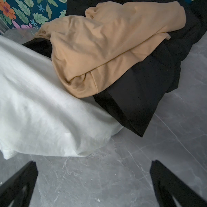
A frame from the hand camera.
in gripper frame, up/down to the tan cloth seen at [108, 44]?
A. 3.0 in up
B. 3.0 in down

A

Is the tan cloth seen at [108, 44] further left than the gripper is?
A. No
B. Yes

A

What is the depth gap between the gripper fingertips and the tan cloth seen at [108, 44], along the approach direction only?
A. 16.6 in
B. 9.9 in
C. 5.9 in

C

